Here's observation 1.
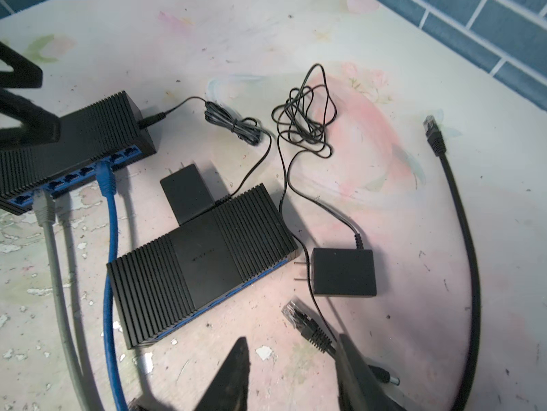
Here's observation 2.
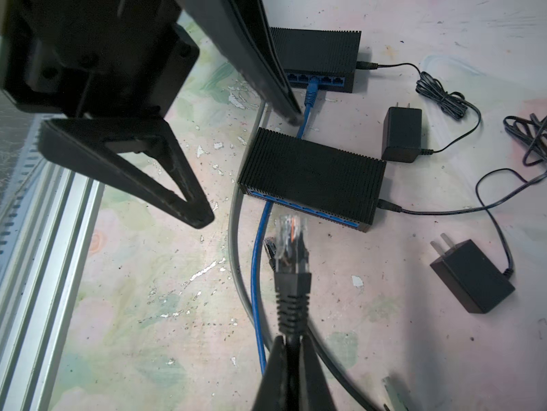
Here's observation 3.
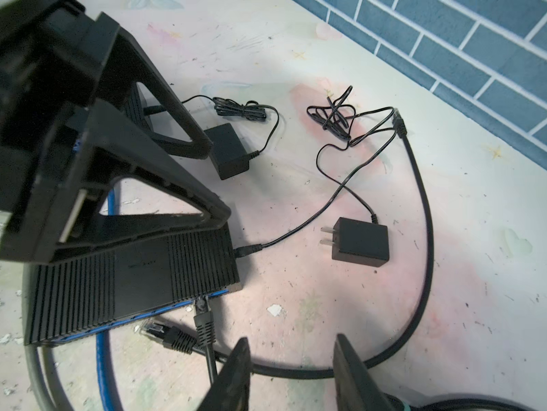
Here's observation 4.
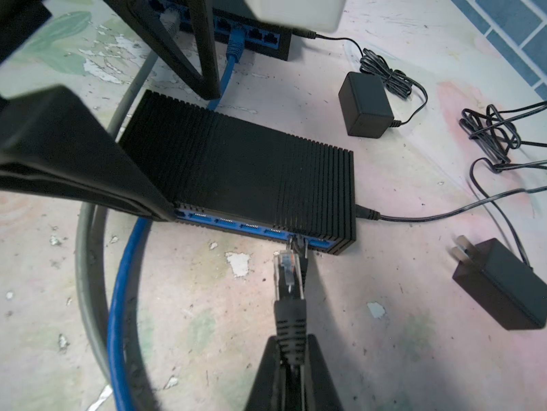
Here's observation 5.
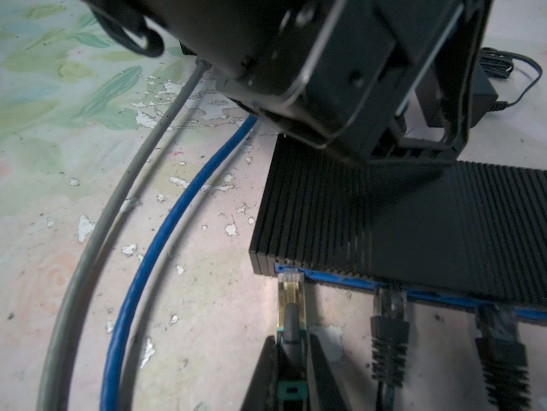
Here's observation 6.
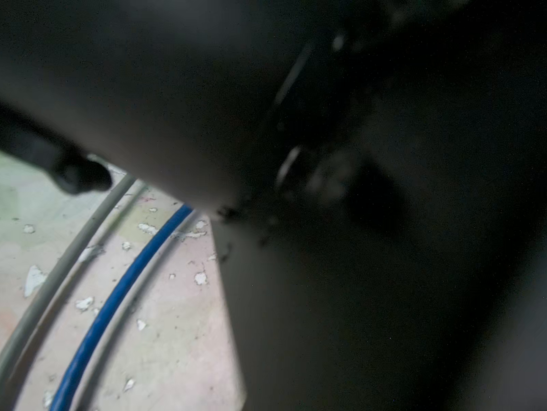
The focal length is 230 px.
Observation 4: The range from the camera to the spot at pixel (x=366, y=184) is 191 mm.
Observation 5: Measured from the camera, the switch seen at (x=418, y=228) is 101 mm away.
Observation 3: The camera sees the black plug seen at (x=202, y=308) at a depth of 186 mm.
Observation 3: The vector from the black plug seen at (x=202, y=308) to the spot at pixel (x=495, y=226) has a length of 339 mm.
